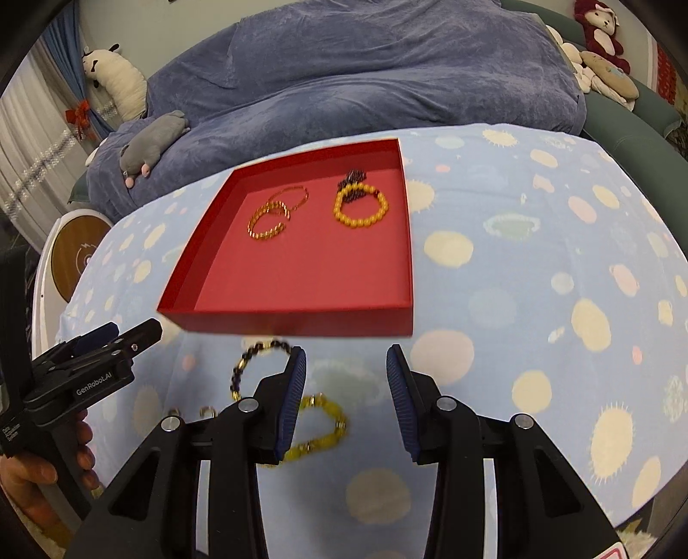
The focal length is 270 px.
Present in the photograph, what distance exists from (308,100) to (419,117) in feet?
1.252

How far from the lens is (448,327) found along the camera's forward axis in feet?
0.658

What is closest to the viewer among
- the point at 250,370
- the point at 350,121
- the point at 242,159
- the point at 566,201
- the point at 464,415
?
the point at 464,415

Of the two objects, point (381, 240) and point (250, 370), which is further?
point (381, 240)

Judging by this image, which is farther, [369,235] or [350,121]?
[350,121]

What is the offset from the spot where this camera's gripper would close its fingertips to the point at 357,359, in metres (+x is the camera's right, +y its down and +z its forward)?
(0.009, 0.018, 0.075)

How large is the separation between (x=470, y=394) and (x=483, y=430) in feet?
0.376

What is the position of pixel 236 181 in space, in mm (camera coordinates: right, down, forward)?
(-163, -162, 354)

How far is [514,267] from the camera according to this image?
8.39 inches

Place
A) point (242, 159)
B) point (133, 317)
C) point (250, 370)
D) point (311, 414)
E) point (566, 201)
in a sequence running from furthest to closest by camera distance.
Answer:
point (242, 159) > point (133, 317) > point (566, 201) > point (250, 370) > point (311, 414)

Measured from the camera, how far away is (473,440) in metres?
0.059

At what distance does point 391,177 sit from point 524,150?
237mm

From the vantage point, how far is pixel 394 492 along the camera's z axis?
0.142 metres

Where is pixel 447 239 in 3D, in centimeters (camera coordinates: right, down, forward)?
(10.1, -5.0, 24.8)

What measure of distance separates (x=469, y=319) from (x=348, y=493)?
0.536 feet

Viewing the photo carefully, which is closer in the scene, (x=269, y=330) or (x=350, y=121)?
(x=269, y=330)

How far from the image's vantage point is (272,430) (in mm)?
70

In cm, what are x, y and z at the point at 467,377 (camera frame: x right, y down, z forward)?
(9.0, 6.5, 17.6)

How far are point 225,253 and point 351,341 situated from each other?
0.207 m

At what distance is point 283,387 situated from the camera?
8.8 centimetres

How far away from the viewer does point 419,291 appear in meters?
0.224

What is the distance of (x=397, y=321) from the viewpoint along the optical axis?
182 millimetres

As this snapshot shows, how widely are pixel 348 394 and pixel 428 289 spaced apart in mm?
110

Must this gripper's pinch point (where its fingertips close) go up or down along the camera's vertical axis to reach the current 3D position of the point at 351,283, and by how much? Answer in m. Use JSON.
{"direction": "up", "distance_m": 0.042}

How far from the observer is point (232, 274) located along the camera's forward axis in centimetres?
29.0

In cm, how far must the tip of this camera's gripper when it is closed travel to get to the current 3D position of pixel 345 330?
7.2

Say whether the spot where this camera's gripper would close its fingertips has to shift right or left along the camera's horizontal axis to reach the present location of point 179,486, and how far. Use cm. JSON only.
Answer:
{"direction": "left", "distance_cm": 4.4}
